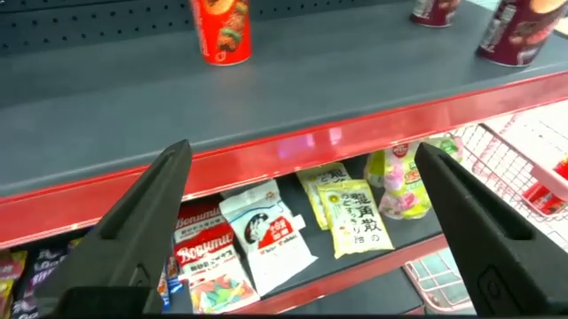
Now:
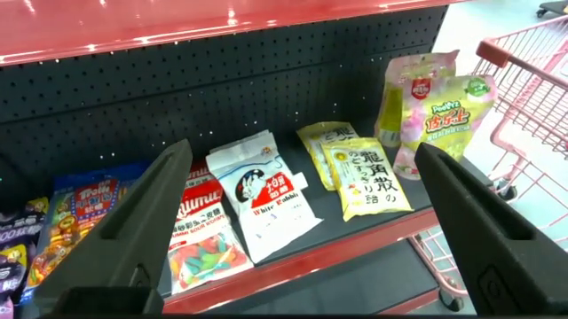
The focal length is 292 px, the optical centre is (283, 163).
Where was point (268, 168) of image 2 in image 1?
[271, 212]
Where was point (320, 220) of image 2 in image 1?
[316, 258]
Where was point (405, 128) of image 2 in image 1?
[387, 179]
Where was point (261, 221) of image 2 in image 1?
[266, 260]
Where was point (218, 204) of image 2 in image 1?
[230, 246]
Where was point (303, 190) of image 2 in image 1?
[301, 231]
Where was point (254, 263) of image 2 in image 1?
[260, 296]
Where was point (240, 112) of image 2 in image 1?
hidden
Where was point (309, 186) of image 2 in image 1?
[306, 226]
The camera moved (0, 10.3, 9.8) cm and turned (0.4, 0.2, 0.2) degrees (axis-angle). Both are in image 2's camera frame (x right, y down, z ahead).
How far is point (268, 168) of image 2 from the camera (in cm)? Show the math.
Same point in image 1: (271, 212)
Lens distortion: small
With the camera's turn undone = (271, 212) rotated by (-0.4, -0.2, -0.2) degrees = (270, 214)
Parallax in y = 214 - 168 = 46 px
Pixels from centre = 214 - 163 = 51 px
Depth = (focal length * move down - pixels from centre * move ahead) / parallax = (292 * 10.3 - 51 * 9.8) / 46 = (3007.6 - 499.8) / 46 = 2507.8 / 46 = 54.5 cm
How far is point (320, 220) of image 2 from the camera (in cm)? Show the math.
Same point in image 1: (316, 258)
Lens distortion: small
With the camera's turn undone = (316, 258) rotated by (-0.4, -0.2, -0.2) degrees = (315, 260)
Parallax in y = 260 - 220 = 40 px
Pixels from centre = 260 - 163 = 97 px
Depth = (focal length * move down - pixels from centre * move ahead) / parallax = (292 * 10.3 - 97 * 9.8) / 40 = (3007.6 - 950.6) / 40 = 2057 / 40 = 51.4 cm
